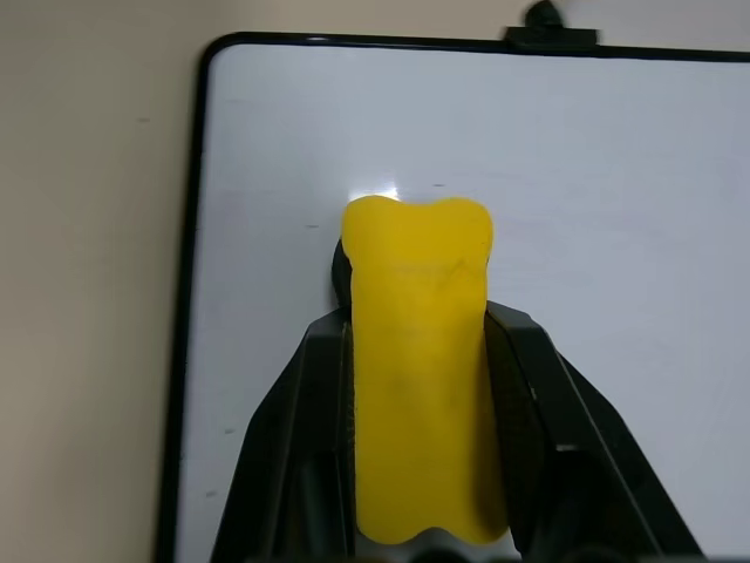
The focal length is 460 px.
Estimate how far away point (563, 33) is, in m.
0.137
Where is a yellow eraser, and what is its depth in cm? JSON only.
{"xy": [421, 341], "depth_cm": 8.7}
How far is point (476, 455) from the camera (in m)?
0.080
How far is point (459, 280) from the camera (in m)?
0.093
